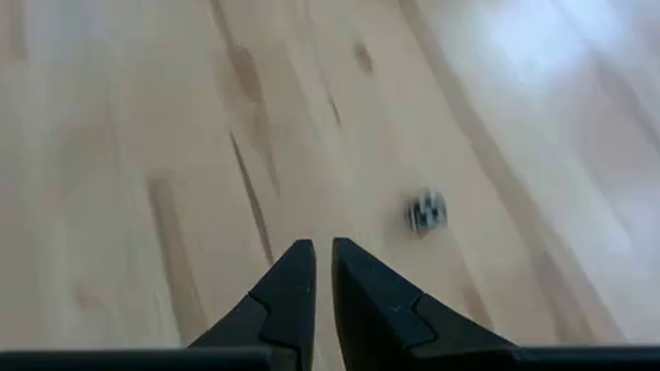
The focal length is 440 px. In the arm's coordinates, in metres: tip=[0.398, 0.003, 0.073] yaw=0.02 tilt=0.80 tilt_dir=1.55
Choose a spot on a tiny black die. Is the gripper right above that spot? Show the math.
Tiny black die: pixel (428, 212)
Spot straight below the gripper: (305, 316)
Error right in the image ≈ 0.059 m
Error up in the image ≈ 0.049 m
Image right, in the arm's axes = (cos(yaw), sin(yaw)) = (cos(0.02), sin(0.02)) = (1.000, 0.020)
Image up, in the arm's axes = (-sin(yaw), cos(yaw)) = (-0.020, 1.000)
Move = error right × image right + error up × image up = 0.059 × (1.000, 0.020) + 0.049 × (-0.020, 1.000) = (0.058, 0.050) m
Target = tip + move = (0.398, 0.003) + (0.058, 0.050) = (0.456, 0.053) m
Length of the move = √(0.058² + 0.050²) = 0.077 m
Lined up (within 0.02 m)? 0.077 ≥ 0.02, so no
